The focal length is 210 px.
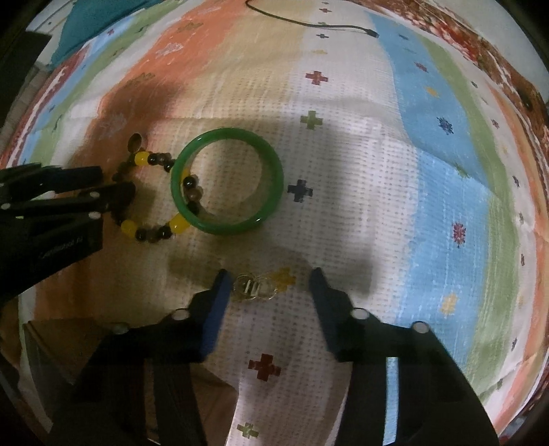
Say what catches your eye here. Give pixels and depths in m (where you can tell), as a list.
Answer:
- metal trinket [252, 290]: 0.119 m
- green bangle [226, 181]

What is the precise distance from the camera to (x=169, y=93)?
0.152 m

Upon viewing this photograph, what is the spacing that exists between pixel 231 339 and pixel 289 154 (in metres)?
0.124

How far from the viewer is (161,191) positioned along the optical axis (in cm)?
13.3

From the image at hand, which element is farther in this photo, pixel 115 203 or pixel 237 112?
pixel 237 112

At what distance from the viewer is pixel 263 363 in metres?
0.108

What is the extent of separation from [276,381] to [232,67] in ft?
0.846

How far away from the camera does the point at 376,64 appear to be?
6.51 inches

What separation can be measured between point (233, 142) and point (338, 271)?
11.1cm

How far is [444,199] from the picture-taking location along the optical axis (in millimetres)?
128

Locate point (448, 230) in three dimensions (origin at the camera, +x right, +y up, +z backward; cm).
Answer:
(13.8, -0.5, -12.4)

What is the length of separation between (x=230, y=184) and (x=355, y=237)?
3.40 inches

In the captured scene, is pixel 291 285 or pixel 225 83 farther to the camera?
pixel 225 83

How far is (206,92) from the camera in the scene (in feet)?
0.496

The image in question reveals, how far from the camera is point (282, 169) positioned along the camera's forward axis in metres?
0.132

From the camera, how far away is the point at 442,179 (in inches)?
5.13

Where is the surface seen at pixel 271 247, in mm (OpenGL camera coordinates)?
(-2, -14, -125)
